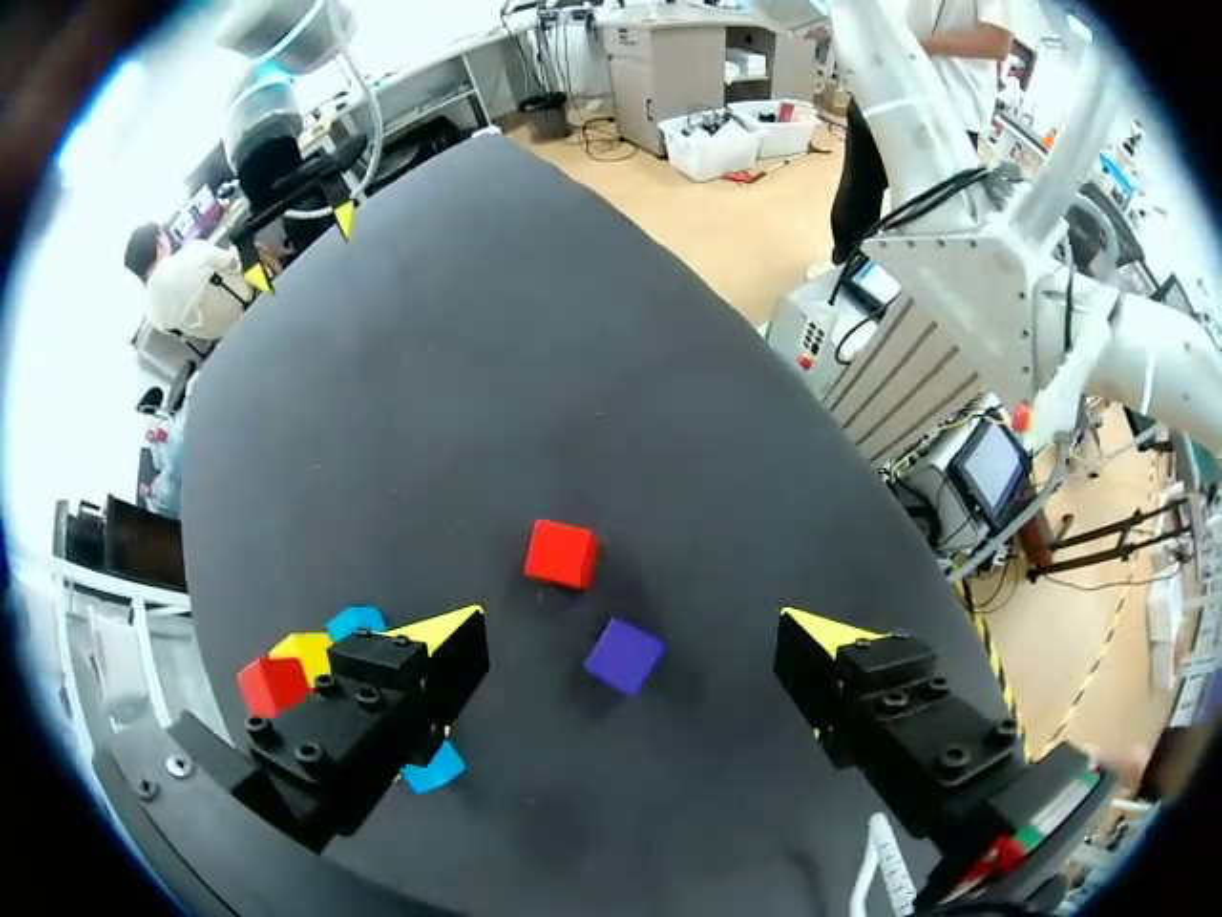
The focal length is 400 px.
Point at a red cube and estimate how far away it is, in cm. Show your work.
Location: (562, 553)
Edges: (556, 584), (568, 526)
Apparent size = √((568 - 556)² + (584 - 526)²) = 59 px
Actual size ≈ 3.1 cm
Distance = focal length × actual size / apparent size = 400 × 3.1 / 59 = 21.0 cm
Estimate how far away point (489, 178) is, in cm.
37.4
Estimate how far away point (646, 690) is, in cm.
20.4
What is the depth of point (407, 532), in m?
0.247
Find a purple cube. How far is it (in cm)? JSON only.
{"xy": [625, 654], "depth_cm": 18.5}
